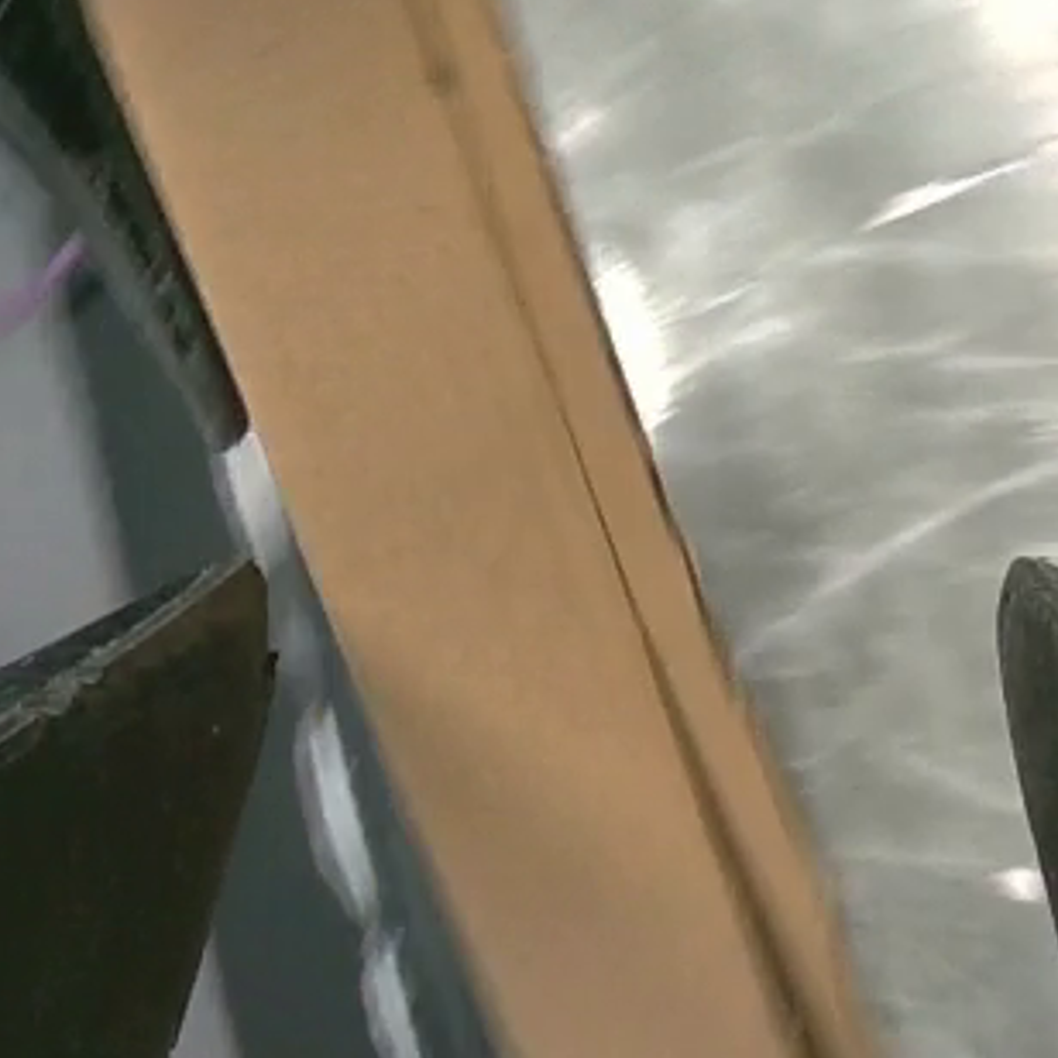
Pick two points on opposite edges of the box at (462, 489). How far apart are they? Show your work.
True size ≈ 3.6 cm
Opposite edges: (304, 545), (638, 427)
Size in pixels = √((638 - 304)² + (545 - 427)²) = 354 px
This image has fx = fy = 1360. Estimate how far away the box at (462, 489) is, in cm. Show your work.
Distance = focal length × true size / size in pixels = 1360 × 3.6 / 354 = 13.8 cm
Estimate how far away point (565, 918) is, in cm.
14.2
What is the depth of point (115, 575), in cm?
41.6
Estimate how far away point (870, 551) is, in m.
0.35
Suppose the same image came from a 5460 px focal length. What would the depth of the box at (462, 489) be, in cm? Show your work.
Distance = focal length × true size / size in pixels = 5460 × 3.6 / 354 = 55.5 cm
